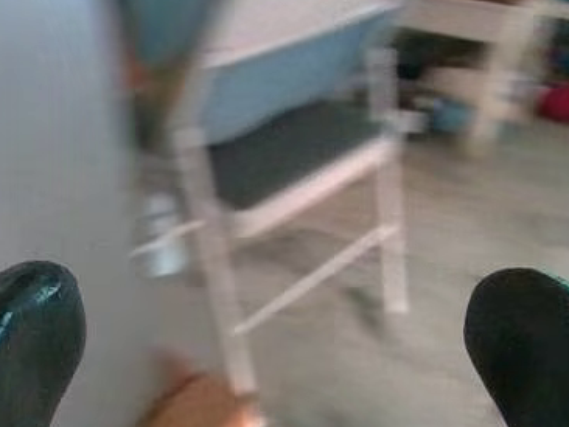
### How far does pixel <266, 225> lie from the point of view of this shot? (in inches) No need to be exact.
34 inches

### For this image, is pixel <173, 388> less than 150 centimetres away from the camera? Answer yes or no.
yes

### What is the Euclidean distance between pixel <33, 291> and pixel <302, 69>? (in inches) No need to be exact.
34 inches

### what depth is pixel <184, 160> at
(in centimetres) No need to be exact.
78 centimetres

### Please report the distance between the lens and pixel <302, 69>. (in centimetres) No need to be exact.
92 centimetres

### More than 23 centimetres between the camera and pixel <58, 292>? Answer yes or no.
no

